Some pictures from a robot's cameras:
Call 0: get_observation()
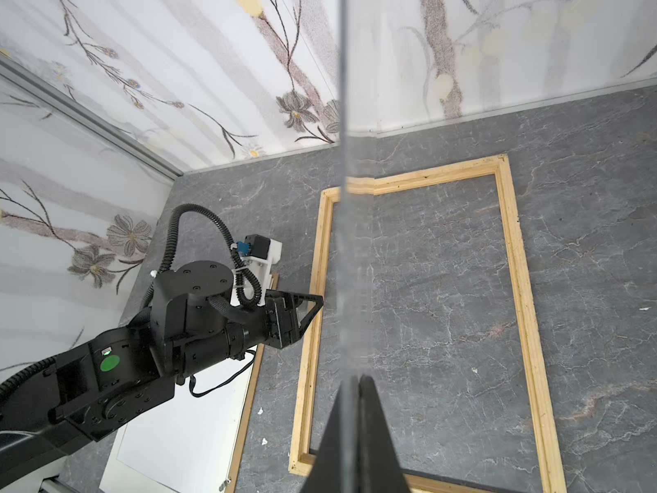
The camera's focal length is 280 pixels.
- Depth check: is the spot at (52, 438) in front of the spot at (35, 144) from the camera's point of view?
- Yes
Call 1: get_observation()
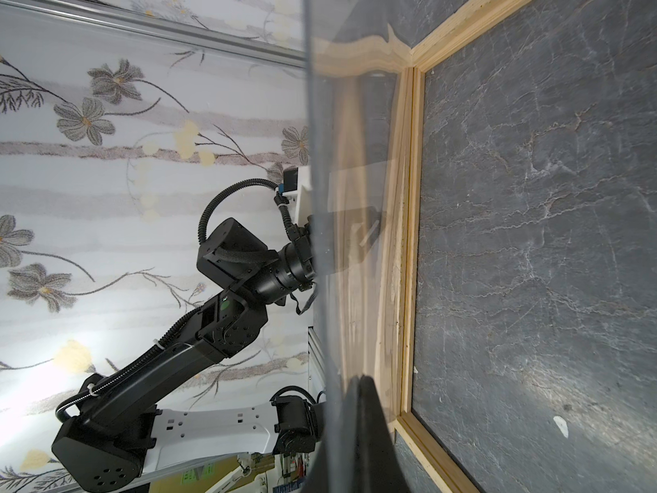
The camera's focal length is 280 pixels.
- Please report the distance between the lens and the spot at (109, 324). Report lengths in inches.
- ~29.4 inches
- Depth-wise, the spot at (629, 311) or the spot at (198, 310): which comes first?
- The spot at (629, 311)
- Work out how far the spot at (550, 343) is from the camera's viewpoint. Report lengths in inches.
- ~7.4 inches
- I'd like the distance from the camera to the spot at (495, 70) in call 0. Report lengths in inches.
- ~16.8 inches
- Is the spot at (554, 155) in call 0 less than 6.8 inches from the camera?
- No
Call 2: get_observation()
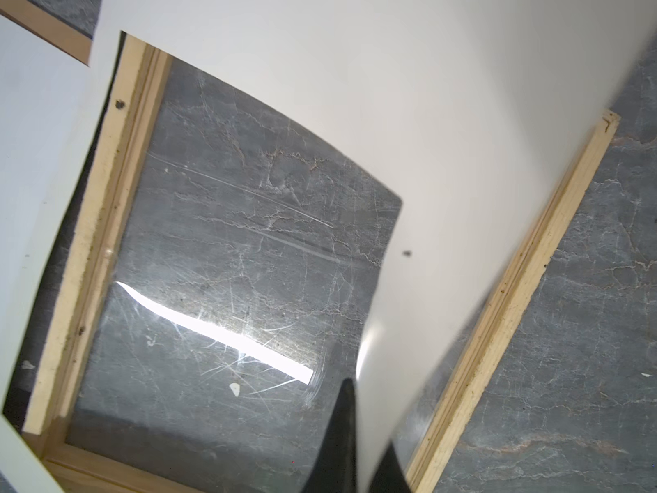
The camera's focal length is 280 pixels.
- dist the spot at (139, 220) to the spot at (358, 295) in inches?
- ~7.3 inches
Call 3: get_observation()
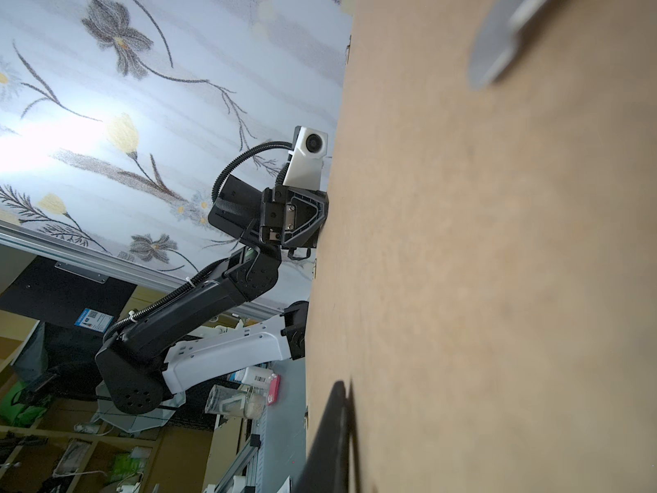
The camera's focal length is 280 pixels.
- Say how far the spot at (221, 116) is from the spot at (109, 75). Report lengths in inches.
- ~8.2 inches
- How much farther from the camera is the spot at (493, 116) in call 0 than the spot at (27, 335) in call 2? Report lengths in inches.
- 7.5 inches
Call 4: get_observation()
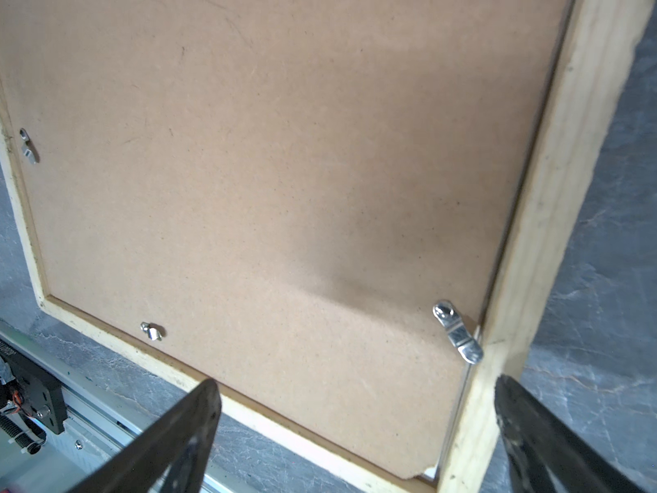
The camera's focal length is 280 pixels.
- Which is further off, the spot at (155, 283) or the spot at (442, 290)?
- The spot at (155, 283)
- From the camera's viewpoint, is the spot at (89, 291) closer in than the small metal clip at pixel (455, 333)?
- No
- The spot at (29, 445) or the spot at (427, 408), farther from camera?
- The spot at (29, 445)
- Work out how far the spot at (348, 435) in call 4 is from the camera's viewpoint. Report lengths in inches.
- ~6.3 inches
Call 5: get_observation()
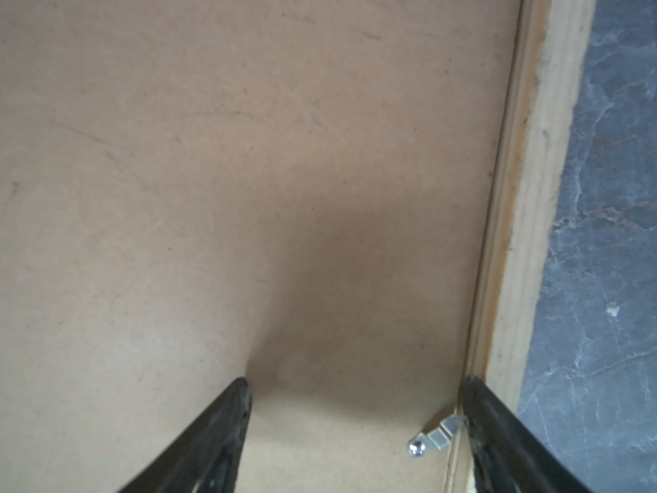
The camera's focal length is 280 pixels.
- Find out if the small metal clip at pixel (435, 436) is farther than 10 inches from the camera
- No
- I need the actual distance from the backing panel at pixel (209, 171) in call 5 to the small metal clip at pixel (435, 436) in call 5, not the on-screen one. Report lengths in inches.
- ~4.9 inches
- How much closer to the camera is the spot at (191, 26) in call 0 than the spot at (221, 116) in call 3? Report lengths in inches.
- 6.1 inches
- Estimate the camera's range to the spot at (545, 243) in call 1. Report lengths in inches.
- ~7.4 inches
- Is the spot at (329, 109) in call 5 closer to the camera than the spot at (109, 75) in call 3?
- Yes
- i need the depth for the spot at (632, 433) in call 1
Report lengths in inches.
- ~5.8 inches
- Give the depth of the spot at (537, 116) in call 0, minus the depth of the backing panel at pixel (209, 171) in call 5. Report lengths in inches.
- 12.8 inches
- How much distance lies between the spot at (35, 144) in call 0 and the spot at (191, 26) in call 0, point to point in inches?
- ~18.3 inches
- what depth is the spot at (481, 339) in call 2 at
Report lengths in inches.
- ~8.9 inches
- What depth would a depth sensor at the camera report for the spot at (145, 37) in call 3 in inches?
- ~22.2 inches
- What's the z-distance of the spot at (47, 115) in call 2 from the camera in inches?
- ~9.1 inches
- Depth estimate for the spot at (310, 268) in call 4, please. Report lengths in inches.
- ~5.4 inches
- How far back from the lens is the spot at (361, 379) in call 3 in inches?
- ~3.4 inches
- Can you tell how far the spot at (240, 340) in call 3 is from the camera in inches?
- ~19.2 inches
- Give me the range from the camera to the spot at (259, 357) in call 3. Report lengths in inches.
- ~19.3 inches
